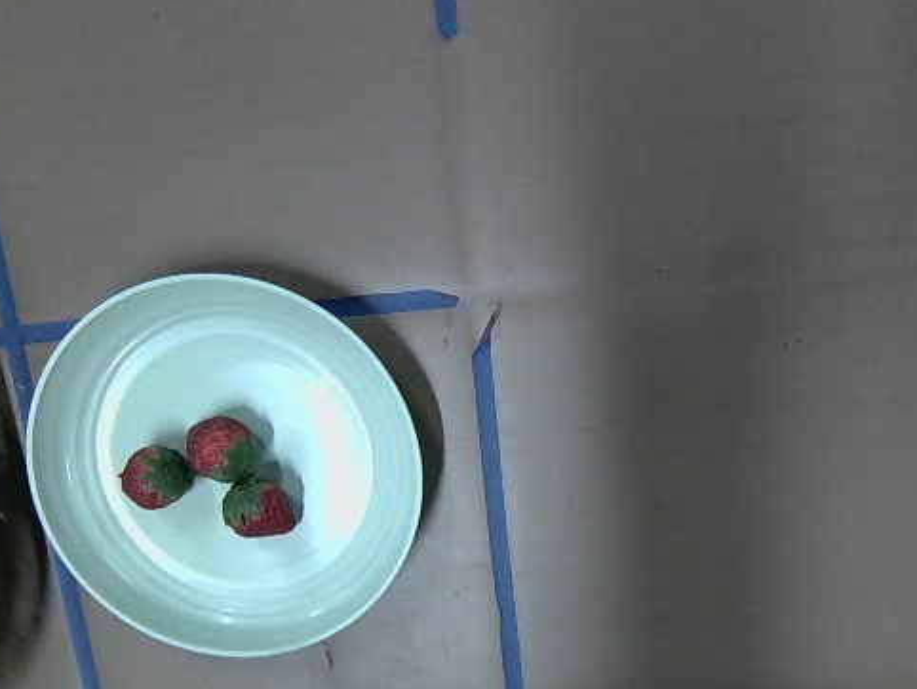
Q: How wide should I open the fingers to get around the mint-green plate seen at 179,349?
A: Best guess: 20.4 centimetres.
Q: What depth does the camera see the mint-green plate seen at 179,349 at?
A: That's 46.6 centimetres.
